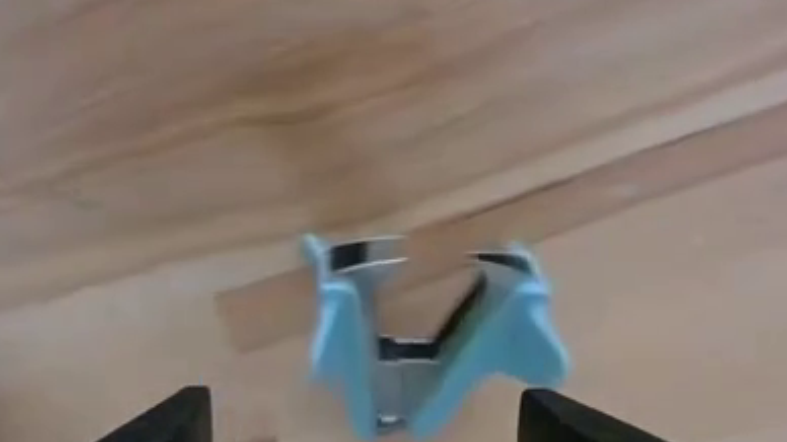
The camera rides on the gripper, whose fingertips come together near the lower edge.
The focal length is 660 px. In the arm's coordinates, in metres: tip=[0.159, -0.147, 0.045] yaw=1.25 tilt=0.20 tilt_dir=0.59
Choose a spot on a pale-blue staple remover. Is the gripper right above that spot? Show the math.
Pale-blue staple remover: pixel (402, 380)
Where the gripper would land: (330, 333)
Error right in the image: about 0.018 m
Error up in the image: about -0.016 m
Image right, in the arm's axes = (cos(yaw), sin(yaw)) = (cos(1.25), sin(1.25)) = (0.315, 0.949)
Image up, in the arm's axes = (-sin(yaw), cos(yaw)) = (-0.949, 0.315)
Move = error right * image right + error up * image up = 0.018 * (0.315, 0.949) + (-0.016) * (-0.949, 0.315) = (0.021, 0.012) m
Goal = tip + move = (0.159, -0.147) + (0.021, 0.012) = (0.180, -0.135) m
Length of the move = sqrt(0.021^2 + 0.012^2) = 0.024 m
Lined up (within 0.02 m)? 0.024 >= 0.02, so no
